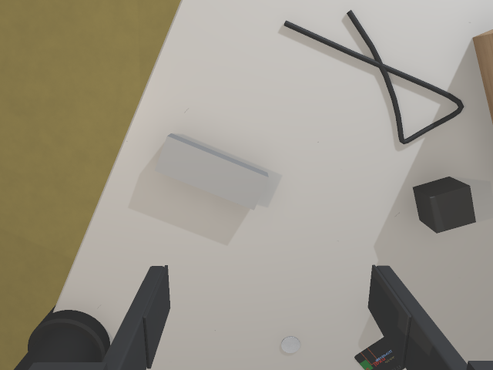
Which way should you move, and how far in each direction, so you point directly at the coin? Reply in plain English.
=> Translate 4.7cm to the right and 23.7cm down.
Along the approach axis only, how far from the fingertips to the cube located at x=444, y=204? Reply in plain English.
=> Looks like 22.6cm.
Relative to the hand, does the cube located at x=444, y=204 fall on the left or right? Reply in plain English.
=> Right for the cube located at x=444, y=204.
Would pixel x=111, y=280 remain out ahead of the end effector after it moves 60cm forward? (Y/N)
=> N.
